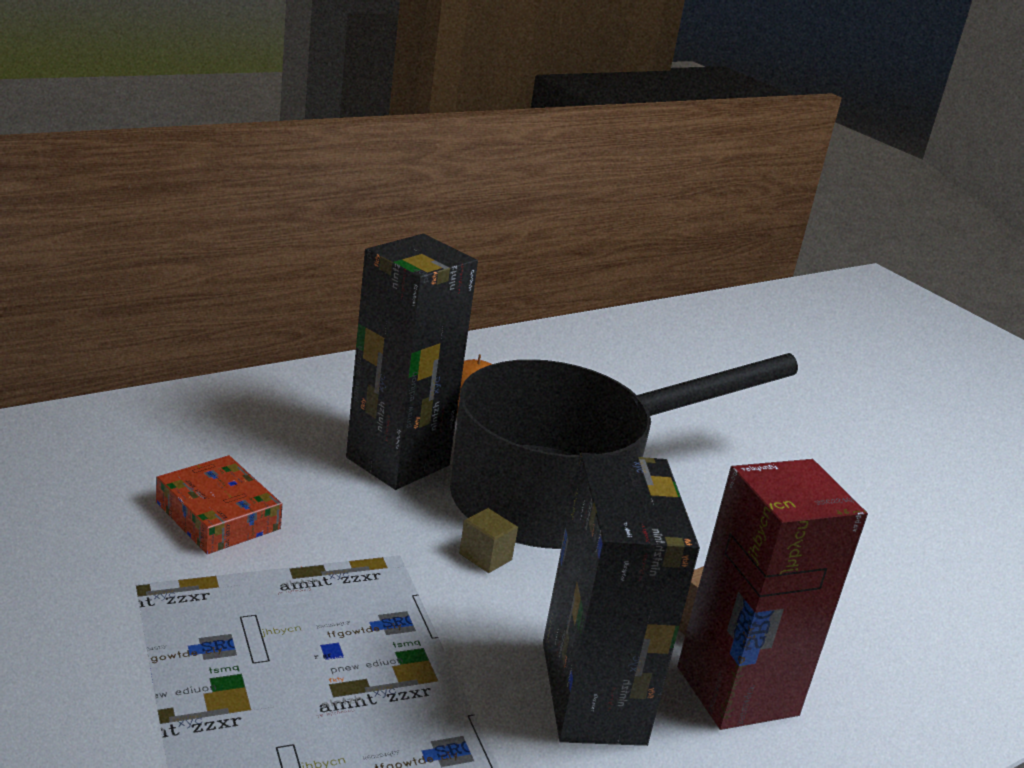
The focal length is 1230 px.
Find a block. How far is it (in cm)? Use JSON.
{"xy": [488, 540], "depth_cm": 99.5}
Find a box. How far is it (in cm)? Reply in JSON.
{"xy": [769, 590], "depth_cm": 82.7}
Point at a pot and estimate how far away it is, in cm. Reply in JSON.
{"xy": [561, 425], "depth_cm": 117.8}
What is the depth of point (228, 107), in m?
5.076
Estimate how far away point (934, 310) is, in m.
1.658
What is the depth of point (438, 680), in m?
0.888
